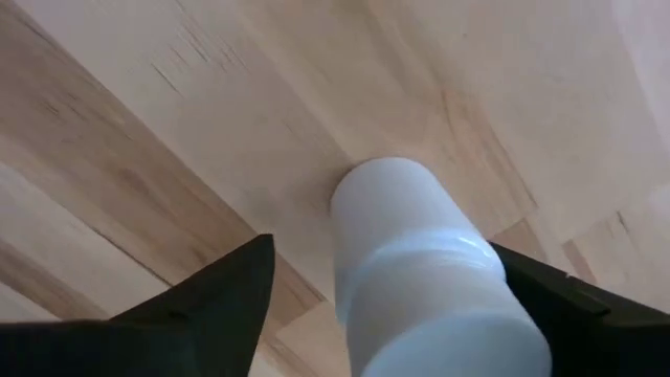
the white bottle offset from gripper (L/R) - 0.5cm to the right
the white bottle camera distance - 5.5cm
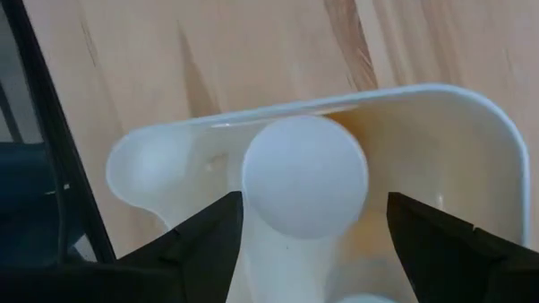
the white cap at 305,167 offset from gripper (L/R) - 0.5cm to the left
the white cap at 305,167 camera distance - 9.8cm
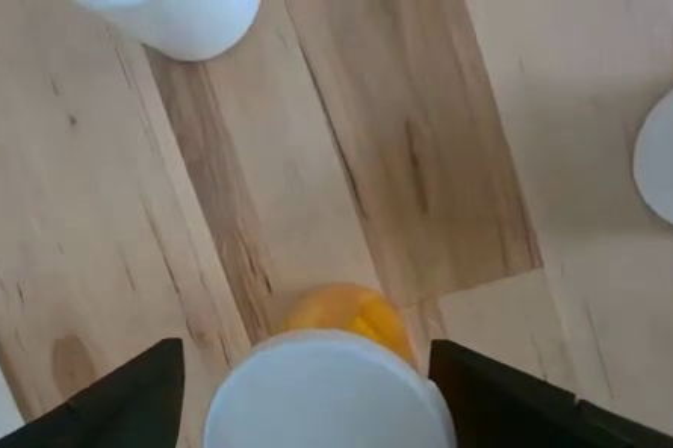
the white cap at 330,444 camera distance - 8.0cm
